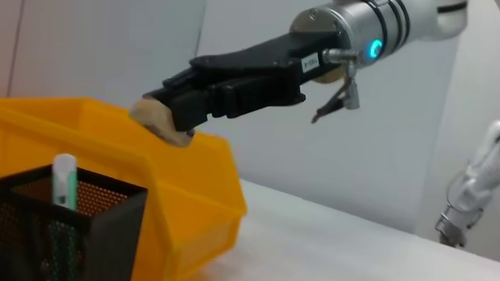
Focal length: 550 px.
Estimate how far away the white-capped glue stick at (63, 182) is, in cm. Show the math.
True size ~ 1.5 cm
Edges: (52, 182), (76, 182)
Apparent size = 76 - 52 = 24 px
Depth = focal length * true size / apparent size = 550 * 1.5 / 24 = 34.4 cm
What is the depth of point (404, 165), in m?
0.832
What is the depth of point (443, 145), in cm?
241.4
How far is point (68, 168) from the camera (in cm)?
37.2
